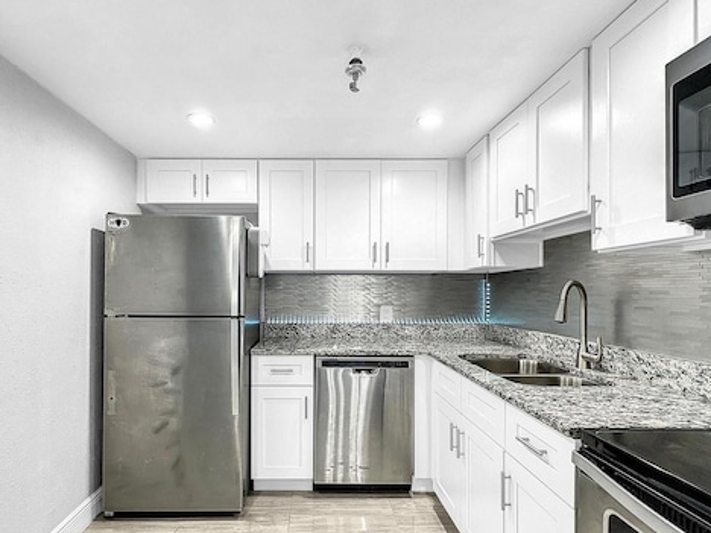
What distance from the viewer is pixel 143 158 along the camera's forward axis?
351 cm

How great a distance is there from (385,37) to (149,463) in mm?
2491

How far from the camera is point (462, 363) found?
2.65 m

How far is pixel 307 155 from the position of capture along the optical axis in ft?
11.6

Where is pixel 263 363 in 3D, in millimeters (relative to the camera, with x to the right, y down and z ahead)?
(-592, 625, 3189)

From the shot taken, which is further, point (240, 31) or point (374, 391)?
point (374, 391)

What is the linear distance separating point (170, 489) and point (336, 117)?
7.50ft

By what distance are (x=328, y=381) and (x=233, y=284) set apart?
2.89ft

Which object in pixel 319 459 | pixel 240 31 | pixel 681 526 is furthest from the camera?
pixel 319 459

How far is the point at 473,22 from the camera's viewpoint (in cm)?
188

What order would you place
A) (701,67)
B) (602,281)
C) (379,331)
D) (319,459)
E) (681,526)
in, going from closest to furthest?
(681,526)
(701,67)
(602,281)
(319,459)
(379,331)

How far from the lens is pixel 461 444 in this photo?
8.20ft

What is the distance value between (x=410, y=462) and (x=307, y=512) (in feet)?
2.39

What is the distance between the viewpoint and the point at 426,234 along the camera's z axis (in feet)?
12.1

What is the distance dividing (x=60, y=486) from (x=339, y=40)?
2.43m

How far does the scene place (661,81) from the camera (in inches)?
62.8

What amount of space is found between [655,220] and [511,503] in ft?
3.47

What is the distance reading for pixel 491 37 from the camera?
199 centimetres

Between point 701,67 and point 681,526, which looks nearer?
point 681,526

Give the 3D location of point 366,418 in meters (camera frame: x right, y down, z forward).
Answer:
(0.07, 0.97, 3.20)

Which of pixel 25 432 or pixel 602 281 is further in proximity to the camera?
pixel 602 281

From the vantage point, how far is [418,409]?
3.23m

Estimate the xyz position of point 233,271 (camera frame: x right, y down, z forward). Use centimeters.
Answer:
(-71, 3, 288)
